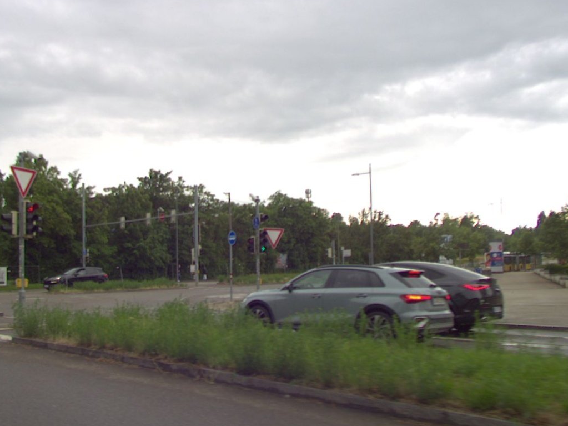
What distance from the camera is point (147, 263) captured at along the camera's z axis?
203ft

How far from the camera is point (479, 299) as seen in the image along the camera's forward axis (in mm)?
11998

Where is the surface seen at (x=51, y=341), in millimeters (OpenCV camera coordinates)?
(-4196, 2241, 9451)

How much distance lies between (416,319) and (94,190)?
55.1 meters

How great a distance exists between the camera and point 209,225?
77.4 m

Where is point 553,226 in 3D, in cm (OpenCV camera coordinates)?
(1903, 107, 4276)

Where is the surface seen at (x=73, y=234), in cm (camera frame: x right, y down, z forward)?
(-2207, 204, 5580)

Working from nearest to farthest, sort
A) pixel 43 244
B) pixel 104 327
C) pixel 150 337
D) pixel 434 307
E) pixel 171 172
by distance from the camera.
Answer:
pixel 150 337
pixel 104 327
pixel 434 307
pixel 43 244
pixel 171 172

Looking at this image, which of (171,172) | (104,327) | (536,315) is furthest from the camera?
(171,172)

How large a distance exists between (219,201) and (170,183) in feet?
24.7

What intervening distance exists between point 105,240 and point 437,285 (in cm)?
5178

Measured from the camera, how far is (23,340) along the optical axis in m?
9.86

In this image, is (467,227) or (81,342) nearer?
(81,342)

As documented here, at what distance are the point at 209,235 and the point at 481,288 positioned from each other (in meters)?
62.1

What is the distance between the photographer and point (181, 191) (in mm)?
73246

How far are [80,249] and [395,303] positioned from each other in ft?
165

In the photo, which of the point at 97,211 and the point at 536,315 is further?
the point at 97,211

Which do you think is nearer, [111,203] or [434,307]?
[434,307]

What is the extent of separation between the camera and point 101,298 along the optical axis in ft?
96.9

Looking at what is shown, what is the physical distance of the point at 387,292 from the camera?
31.6 feet

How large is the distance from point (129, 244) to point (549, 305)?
49.3 metres

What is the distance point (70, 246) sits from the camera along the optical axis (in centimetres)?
5560

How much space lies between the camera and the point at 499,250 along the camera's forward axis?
71064 millimetres
